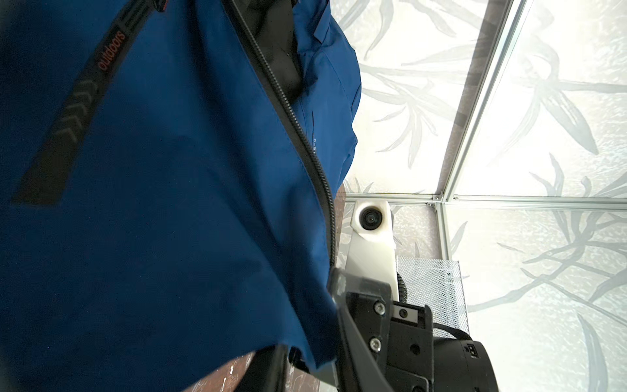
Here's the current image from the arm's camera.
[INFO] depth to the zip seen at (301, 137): 116 mm
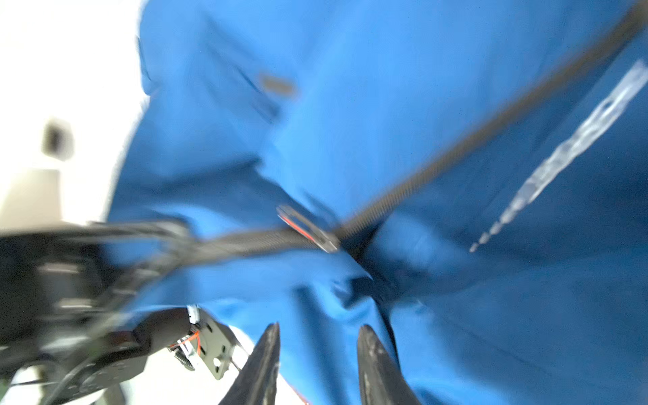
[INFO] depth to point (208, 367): 323 mm
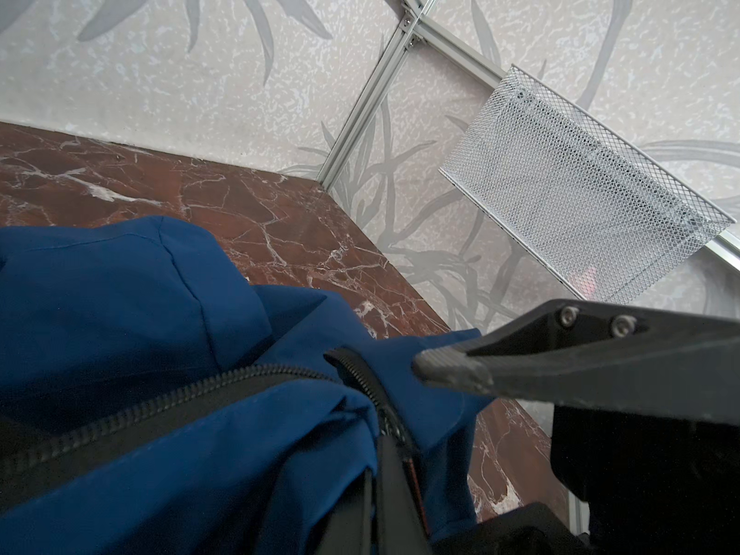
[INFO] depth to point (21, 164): 303 mm
